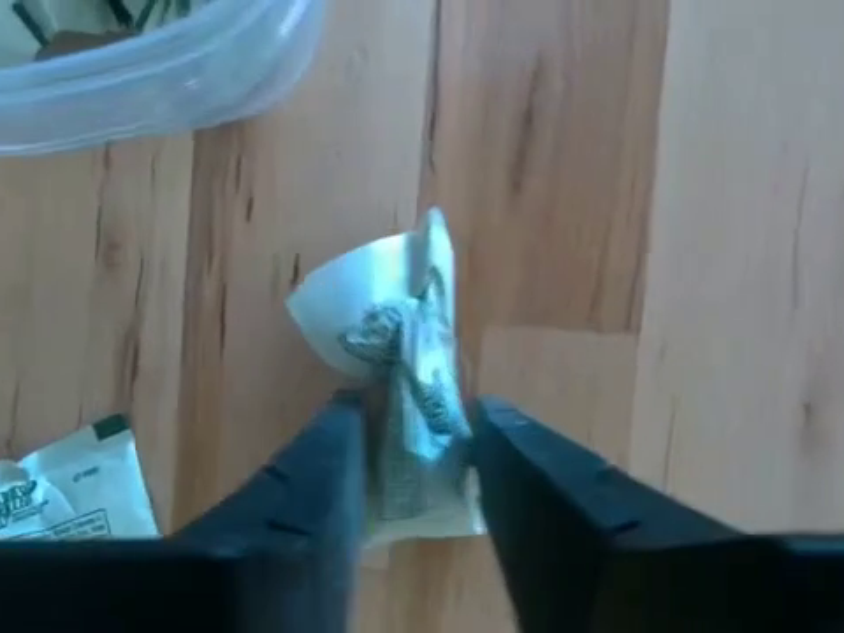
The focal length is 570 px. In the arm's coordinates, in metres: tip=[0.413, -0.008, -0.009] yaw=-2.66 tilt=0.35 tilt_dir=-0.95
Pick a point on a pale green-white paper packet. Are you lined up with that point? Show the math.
Pale green-white paper packet: pixel (370, 305)
Where the gripper would land: (422, 415)
Offset right in the picture ~ -0.009 m
Offset up in the picture ~ 0.021 m
Picture right, in the arm's axes = (cos(yaw), sin(yaw)) = (cos(-2.66), sin(-2.66)) = (-0.886, -0.463)
Picture up, in the arm's axes = (-sin(yaw), cos(yaw)) = (0.463, -0.886)
Move = offset right * picture right + offset up * picture up = -0.009 * (-0.886, -0.463) + 0.021 * (0.463, -0.886) = (0.018, -0.014) m
Target = tip + move = (0.413, -0.008) + (0.018, -0.014) = (0.431, -0.022) m
Length of the move = sqrt(0.018**2 + (-0.014)**2) = 0.023 m
Lined up (within 0.02 m)? 0.023 >= 0.02, so no
